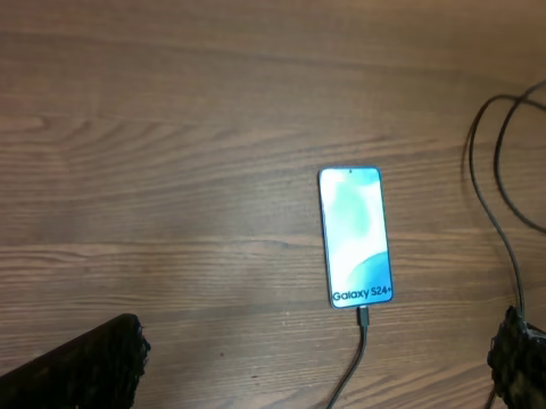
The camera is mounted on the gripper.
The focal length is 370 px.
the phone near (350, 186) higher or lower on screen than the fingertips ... higher
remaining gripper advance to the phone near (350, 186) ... 323 mm
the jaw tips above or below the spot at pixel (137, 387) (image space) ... above
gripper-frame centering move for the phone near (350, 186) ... 30 mm right and 97 mm down
